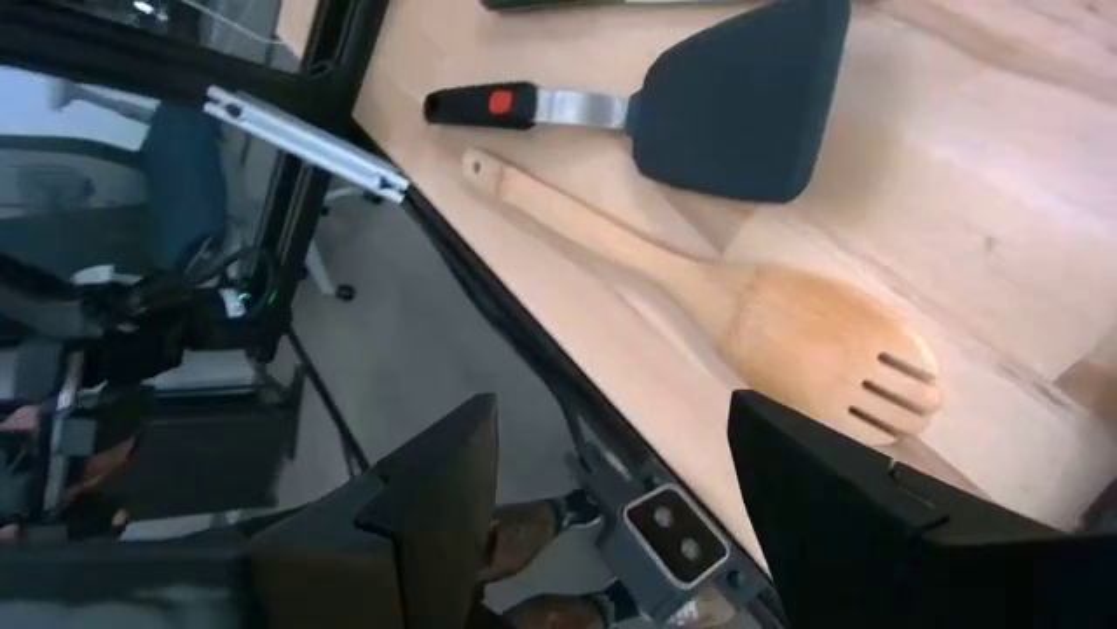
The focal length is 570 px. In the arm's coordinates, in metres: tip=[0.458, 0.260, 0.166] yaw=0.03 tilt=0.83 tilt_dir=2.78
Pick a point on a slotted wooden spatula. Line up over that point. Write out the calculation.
Slotted wooden spatula: pixel (751, 306)
Spot straight below the gripper: (887, 342)
Error right in the image ≈ -0.054 m
Error up in the image ≈ 0.013 m
Image right, in the arm's axes = (cos(yaw), sin(yaw)) = (cos(0.03), sin(0.03)) = (1.000, 0.030)
Image up, in the arm's axes = (-sin(yaw), cos(yaw)) = (-0.030, 1.000)
Move = error right × image right + error up × image up = -0.054 × (1.000, 0.030) + 0.013 × (-0.030, 1.000) = (-0.054, 0.011) m
Target = tip + move = (0.458, 0.260) + (-0.054, 0.011) = (0.404, 0.271) m
Length of the move = √((-0.054)² + 0.011²) = 0.055 m
Already lined up (within 0.02 m)? 0.055 ≥ 0.02, so no
